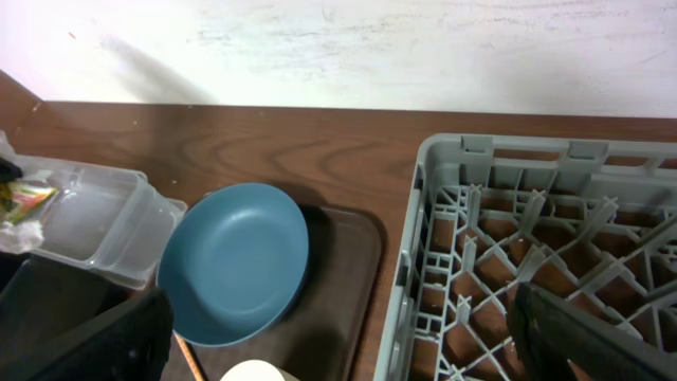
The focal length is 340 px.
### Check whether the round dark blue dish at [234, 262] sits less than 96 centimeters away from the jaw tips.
Yep

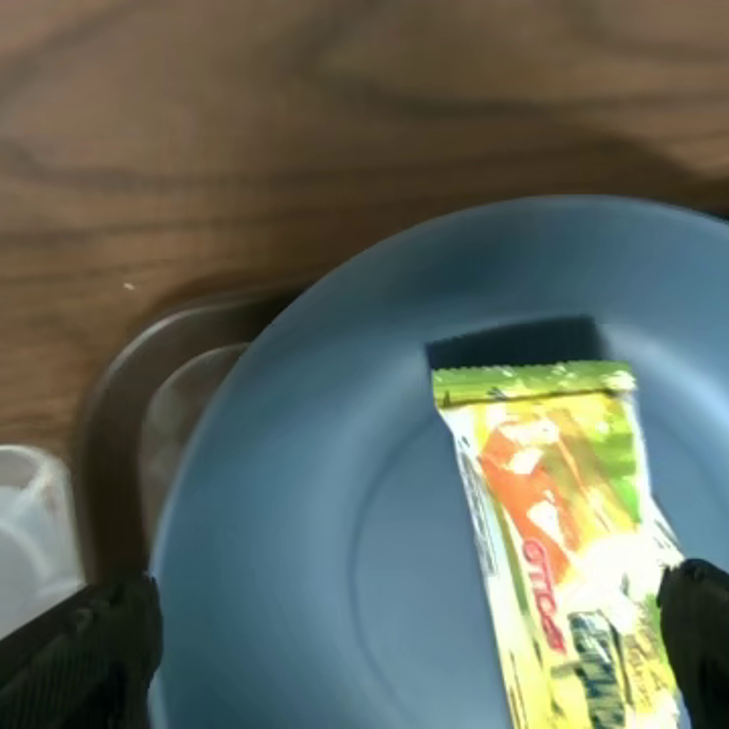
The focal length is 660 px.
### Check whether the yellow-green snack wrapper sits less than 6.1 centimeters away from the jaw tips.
Nope

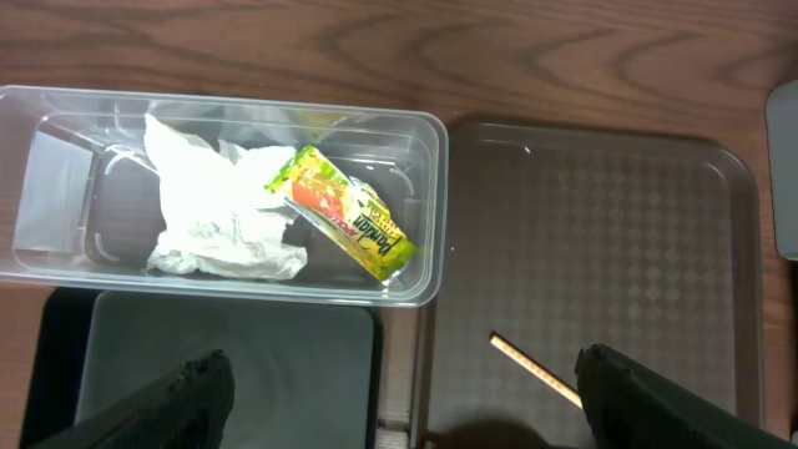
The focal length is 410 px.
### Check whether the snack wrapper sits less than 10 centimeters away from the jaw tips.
Nope

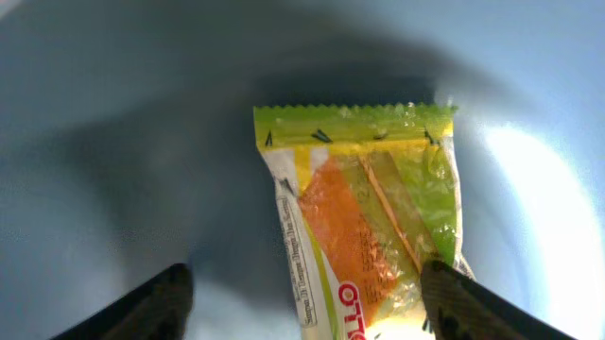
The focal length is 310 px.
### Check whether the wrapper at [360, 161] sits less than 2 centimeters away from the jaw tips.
Nope

